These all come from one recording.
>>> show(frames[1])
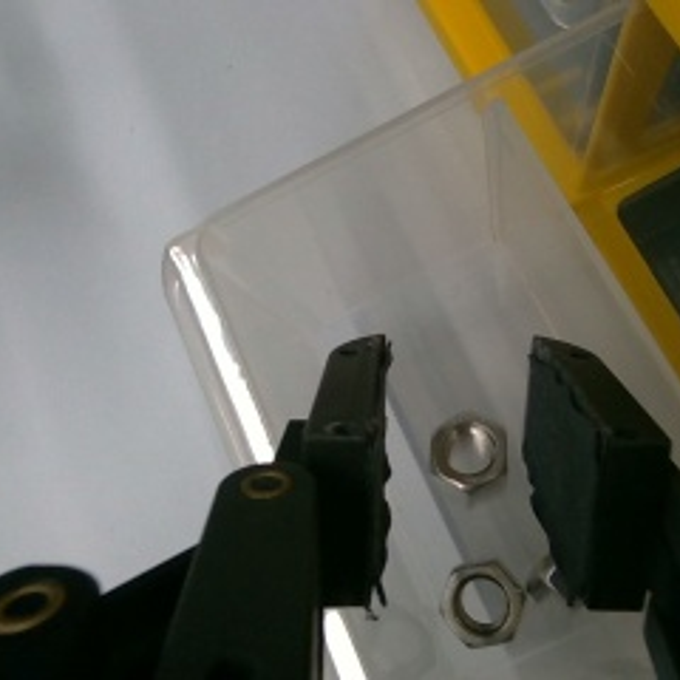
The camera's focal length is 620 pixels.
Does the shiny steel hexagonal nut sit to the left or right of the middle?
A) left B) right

B) right

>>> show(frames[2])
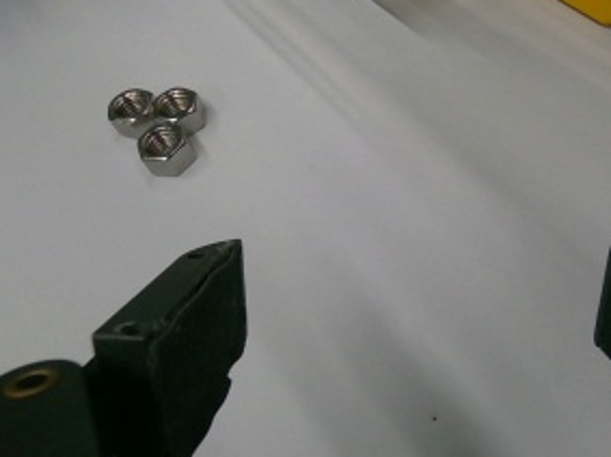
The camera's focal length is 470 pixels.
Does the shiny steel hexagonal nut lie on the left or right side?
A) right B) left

B) left

